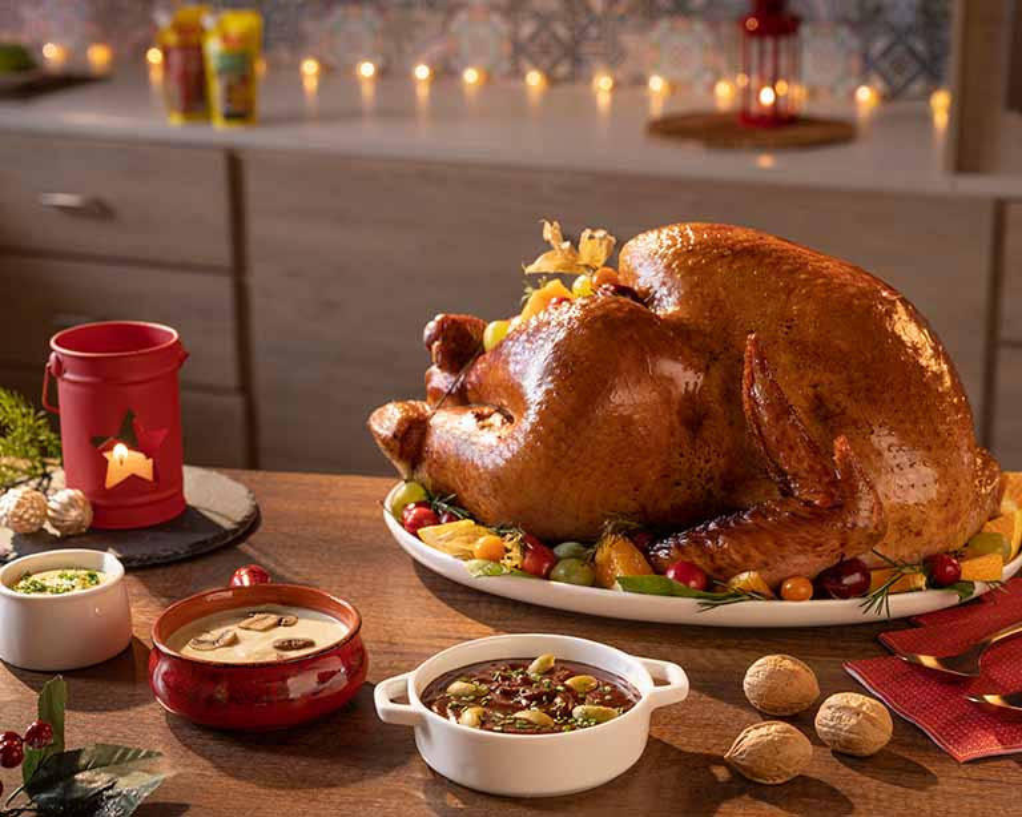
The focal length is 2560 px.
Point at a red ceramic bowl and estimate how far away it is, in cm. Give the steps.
Location: (256, 680)
Opposite edges: (149, 669), (365, 659)
Size in pixels = sqrt((365 - 149)^2 + (669 - 659)^2) = 216 px
Real size: about 11.6 cm
Distance = focal length * real size / size in pixels = 2560 * 11.6 / 216 = 137.5 cm
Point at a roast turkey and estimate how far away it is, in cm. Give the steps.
Location: (709, 415)
Opposite edges: (379, 410), (970, 426)
Size in pixels = sqrt((970 - 379)^2 + (426 - 410)^2) = 591 px
Real size: about 35.4 cm
Distance = focal length * real size / size in pixels = 2560 * 35.4 / 591 = 153.3 cm
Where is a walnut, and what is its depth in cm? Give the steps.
Location: (771, 752)
Opposite edges: (724, 756), (812, 751)
Size in pixels = sqrt((812 - 724)^2 + (756 - 751)^2) = 88 px
Real size: about 4.6 cm
Distance = focal length * real size / size in pixels = 2560 * 4.6 / 88 = 133.8 cm
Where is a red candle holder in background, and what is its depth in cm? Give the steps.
Location: (120, 419)
Opposite edges: (104, 324), (139, 526)
Size in pixels = sqrt((139 - 104)^2 + (526 - 324)^2) = 205 px
Real size: about 13.1 cm
Distance = focal length * real size / size in pixels = 2560 * 13.1 / 205 = 163.6 cm
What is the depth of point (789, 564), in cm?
149.2
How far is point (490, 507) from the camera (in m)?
1.570
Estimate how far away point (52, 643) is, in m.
1.443
